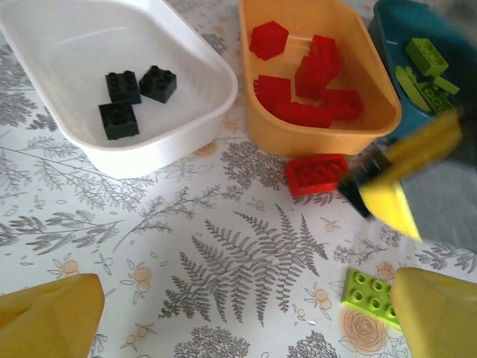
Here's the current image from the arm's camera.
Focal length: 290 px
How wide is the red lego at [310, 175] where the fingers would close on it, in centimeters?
3.7 cm.
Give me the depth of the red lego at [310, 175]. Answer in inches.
11.6 in.
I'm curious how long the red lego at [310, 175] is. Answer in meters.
0.068 m.
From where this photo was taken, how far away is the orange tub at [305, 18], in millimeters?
413 mm.
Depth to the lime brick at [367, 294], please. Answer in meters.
0.253 m.
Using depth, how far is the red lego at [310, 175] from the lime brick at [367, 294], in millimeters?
120 mm.
